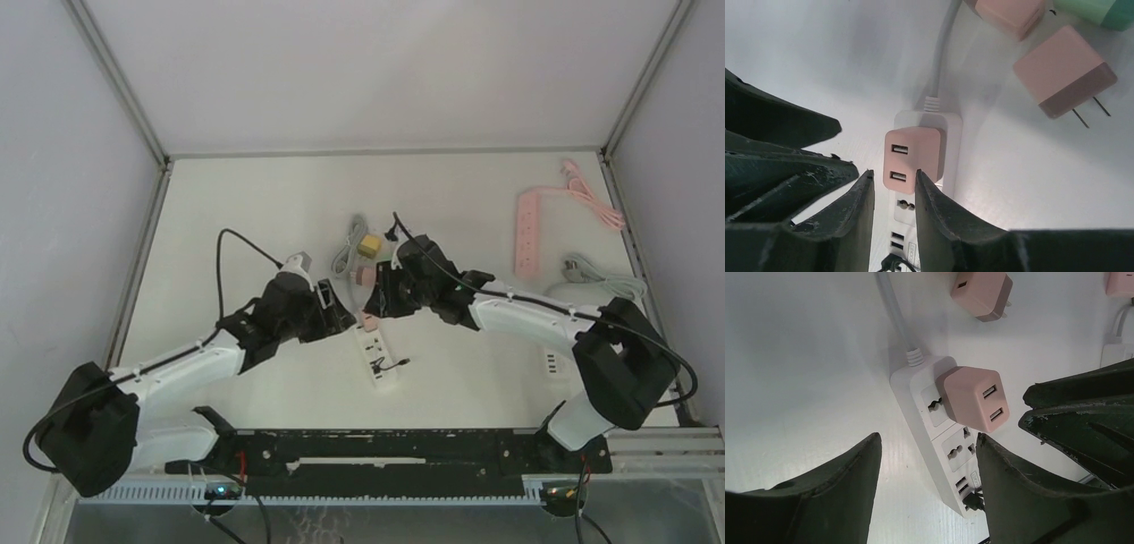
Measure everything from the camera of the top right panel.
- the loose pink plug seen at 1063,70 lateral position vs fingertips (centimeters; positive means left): -10.3
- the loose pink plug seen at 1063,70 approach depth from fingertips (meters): 0.054
